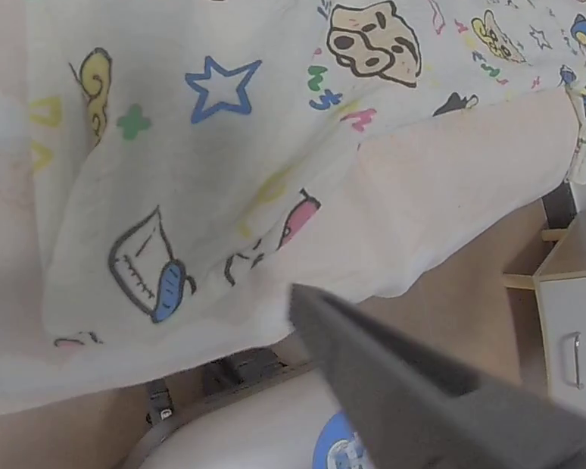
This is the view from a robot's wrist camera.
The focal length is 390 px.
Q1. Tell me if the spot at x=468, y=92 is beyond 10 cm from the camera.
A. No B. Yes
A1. B

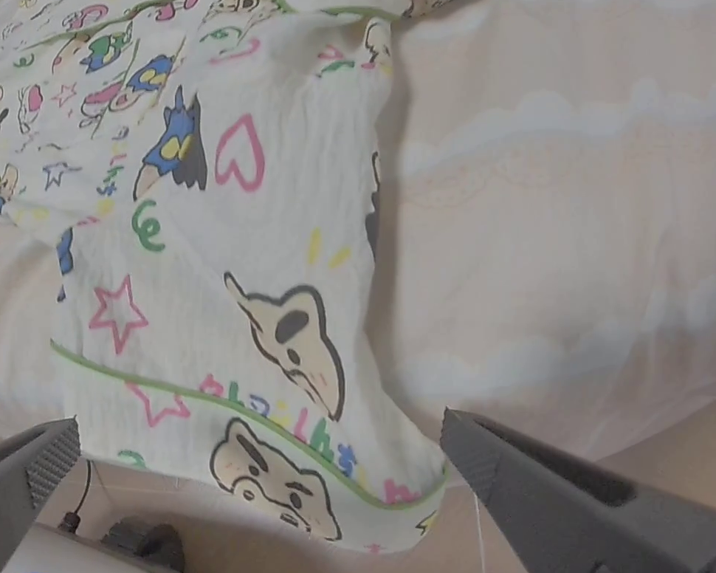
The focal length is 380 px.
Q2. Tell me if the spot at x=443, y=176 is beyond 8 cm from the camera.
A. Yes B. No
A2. A

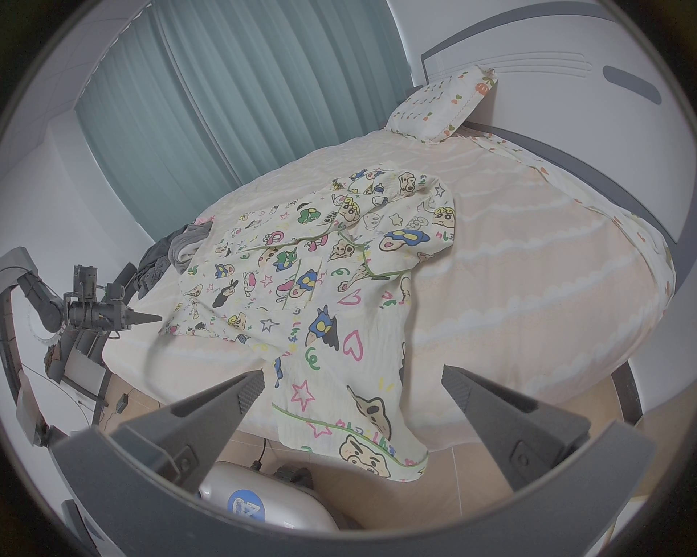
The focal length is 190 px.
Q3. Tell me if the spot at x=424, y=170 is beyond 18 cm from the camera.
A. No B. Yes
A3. B

